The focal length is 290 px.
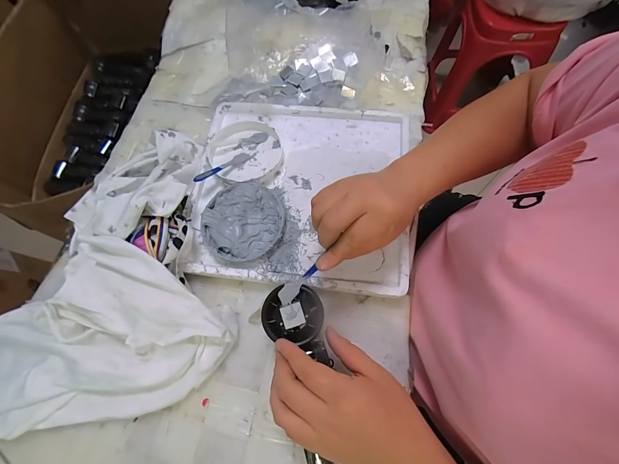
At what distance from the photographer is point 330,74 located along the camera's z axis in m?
0.45

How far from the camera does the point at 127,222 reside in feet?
1.01

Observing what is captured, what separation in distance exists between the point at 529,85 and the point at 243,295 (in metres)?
0.40

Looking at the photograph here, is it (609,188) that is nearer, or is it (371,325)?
(609,188)

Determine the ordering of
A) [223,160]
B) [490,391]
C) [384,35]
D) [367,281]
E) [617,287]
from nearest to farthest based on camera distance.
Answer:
[617,287]
[490,391]
[367,281]
[223,160]
[384,35]

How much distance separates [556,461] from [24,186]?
1.05 meters

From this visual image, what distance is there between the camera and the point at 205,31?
1.620 feet

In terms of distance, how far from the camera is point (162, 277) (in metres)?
0.30

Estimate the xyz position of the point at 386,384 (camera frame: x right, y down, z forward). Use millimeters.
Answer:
(64, 126, 238)

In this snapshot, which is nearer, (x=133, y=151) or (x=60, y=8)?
(x=133, y=151)

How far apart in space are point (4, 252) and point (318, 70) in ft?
3.44

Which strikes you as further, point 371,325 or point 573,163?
point 371,325

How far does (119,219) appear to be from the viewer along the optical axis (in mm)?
308

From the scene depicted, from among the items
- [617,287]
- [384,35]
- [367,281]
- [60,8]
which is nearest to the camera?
[617,287]

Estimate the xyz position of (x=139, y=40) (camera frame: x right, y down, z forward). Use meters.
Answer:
(-0.527, -0.591, 0.887)

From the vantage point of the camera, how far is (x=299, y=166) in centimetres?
38.1

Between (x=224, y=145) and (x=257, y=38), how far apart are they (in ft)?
0.67

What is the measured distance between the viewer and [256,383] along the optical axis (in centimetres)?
30.1

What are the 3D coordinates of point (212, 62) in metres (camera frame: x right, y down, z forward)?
(-0.162, -0.283, 0.479)

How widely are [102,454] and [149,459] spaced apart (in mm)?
48

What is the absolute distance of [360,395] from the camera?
0.701 feet

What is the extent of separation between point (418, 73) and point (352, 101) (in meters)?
0.12

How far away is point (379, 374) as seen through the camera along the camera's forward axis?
0.805 ft
